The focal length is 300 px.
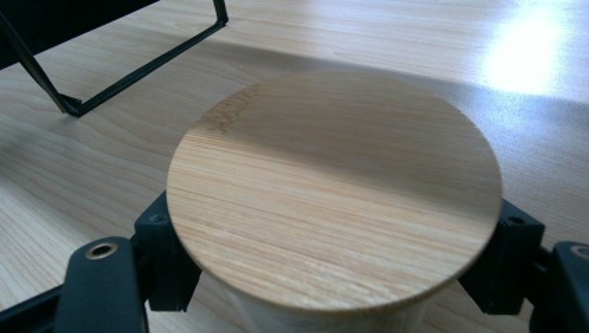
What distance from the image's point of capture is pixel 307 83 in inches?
3.09

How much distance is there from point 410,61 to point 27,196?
29.3 centimetres

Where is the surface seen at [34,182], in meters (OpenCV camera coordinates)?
(-0.166, 0.011, 0.192)

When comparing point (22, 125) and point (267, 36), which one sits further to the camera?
point (267, 36)

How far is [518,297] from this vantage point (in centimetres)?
7.5

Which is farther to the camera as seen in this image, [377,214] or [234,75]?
[234,75]

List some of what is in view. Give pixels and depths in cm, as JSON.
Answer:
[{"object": "round bamboo lid", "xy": [334, 188], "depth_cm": 5.3}]

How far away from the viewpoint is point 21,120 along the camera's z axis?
0.806ft

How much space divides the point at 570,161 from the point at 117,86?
33.1cm

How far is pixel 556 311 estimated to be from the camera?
6.1 centimetres

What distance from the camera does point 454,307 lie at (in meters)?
0.113

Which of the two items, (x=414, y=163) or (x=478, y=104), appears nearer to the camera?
(x=414, y=163)

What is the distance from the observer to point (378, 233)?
4.6 cm

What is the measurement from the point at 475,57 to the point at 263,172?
0.268m

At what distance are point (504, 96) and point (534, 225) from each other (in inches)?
7.14

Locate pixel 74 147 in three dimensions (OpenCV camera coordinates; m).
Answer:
(-0.156, -0.013, 0.214)

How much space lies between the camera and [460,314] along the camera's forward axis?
11.2 cm

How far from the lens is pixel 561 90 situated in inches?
8.28
